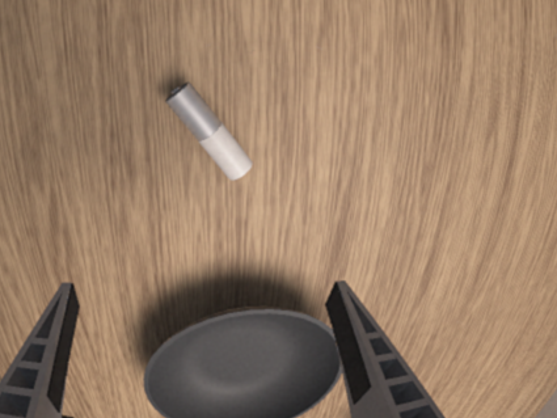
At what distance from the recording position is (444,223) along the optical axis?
0.247 m

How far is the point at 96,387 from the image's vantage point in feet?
0.814

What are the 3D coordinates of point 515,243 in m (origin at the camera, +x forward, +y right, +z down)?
(0.280, 0.197, 0.030)

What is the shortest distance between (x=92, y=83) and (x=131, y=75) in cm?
2.0

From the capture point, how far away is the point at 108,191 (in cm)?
18.4

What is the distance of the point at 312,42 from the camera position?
17.6cm

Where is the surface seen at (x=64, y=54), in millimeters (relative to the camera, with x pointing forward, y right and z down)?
(149, -96, -72)

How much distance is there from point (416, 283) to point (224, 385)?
155 millimetres

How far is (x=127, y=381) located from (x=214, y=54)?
232 millimetres

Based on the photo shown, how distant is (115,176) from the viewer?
18.1 centimetres

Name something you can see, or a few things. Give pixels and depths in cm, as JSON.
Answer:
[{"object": "battery", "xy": [209, 131], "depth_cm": 16.9}, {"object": "bowl", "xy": [243, 370], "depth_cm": 26.0}]

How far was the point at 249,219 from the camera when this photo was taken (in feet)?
0.689

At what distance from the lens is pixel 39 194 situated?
17.5 centimetres

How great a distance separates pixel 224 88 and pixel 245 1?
0.043m

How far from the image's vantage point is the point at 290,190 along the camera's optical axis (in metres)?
0.208
